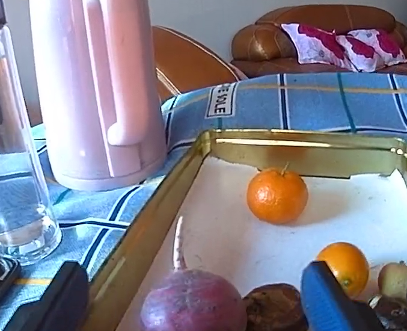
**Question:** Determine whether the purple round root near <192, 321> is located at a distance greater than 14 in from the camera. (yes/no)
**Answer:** No.

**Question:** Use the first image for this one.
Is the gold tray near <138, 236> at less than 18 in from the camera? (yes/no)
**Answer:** Yes.

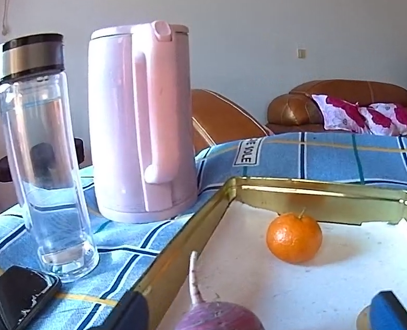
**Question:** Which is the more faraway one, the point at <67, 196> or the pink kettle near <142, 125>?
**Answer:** Looks like the pink kettle near <142, 125>.

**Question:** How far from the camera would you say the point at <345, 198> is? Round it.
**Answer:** I'd say 12 in.

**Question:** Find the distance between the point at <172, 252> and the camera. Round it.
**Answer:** Roughly 9 in from the viewpoint.

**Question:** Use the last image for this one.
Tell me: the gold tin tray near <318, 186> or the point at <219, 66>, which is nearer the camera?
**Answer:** Looks like the gold tin tray near <318, 186>.

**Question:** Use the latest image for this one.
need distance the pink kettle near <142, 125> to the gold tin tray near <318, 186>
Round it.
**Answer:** It's about 8 in.

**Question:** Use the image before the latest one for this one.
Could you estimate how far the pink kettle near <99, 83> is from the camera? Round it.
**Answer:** Estimated at 12 in.

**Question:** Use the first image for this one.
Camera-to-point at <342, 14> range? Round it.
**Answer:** That's 113 in.

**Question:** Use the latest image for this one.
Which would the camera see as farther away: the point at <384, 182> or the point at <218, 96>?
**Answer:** I think the point at <218, 96>.

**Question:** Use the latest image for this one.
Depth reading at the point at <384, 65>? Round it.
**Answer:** Maybe 126 in.

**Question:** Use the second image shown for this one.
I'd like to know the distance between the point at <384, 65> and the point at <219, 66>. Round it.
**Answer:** roughly 82 in

